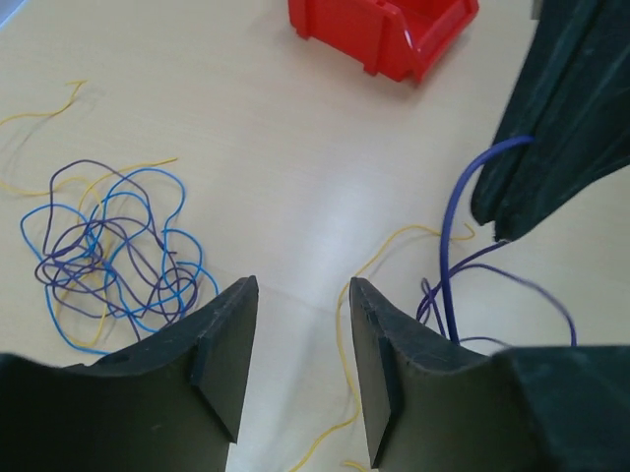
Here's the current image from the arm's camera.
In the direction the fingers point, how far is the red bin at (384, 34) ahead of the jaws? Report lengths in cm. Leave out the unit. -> 28.8
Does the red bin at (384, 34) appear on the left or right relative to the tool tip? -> right
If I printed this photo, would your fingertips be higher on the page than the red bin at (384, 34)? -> no
